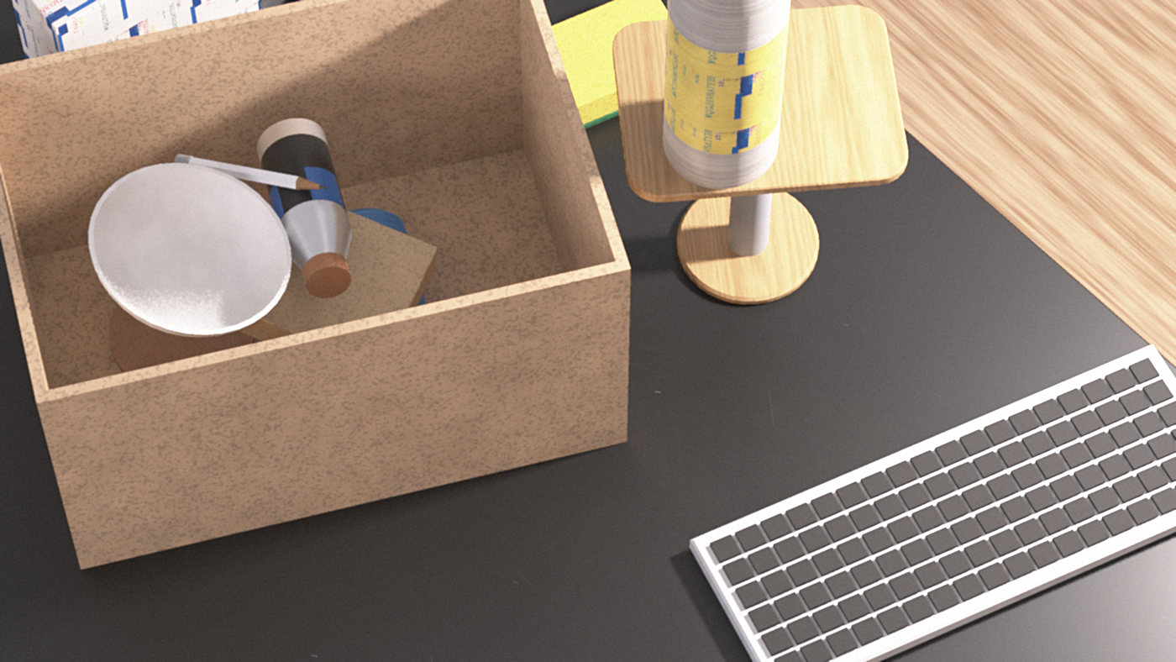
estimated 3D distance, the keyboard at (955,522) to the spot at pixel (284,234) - 0.49 metres
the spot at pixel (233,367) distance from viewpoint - 2.16 metres
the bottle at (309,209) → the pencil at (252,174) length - 0.05 metres
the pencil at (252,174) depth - 2.28 metres
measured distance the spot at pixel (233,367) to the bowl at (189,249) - 0.14 metres
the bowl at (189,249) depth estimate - 2.27 metres
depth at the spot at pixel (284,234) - 2.26 metres
